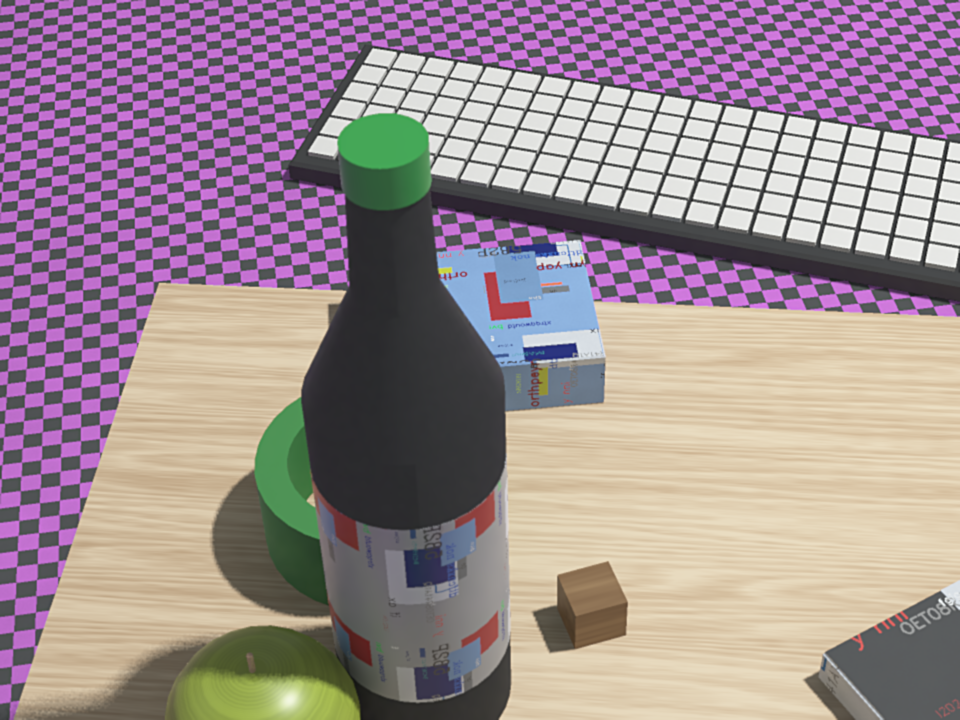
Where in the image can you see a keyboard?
(665,169)

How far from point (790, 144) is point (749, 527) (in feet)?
0.93

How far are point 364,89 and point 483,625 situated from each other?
1.528ft

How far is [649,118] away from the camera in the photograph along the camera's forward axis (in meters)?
1.04

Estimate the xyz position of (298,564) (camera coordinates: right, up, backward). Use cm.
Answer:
(-8.3, -9.4, -79.8)

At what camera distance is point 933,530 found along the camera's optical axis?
2.726 ft

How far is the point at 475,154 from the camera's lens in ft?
3.35

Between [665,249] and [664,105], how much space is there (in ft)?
0.38

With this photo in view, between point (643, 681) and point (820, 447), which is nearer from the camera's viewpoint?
point (643, 681)

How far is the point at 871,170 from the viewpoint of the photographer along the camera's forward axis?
1007 millimetres

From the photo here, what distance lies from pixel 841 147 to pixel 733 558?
1.011ft

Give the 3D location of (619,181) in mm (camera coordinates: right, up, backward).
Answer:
(80, 103, -1001)

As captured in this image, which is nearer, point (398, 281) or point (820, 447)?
point (398, 281)

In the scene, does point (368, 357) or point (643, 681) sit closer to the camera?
point (368, 357)

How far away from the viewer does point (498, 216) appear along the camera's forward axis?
3.296 ft

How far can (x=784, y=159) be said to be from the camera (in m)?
1.01

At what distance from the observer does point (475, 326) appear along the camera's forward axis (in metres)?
0.89

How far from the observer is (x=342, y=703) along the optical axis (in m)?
0.70
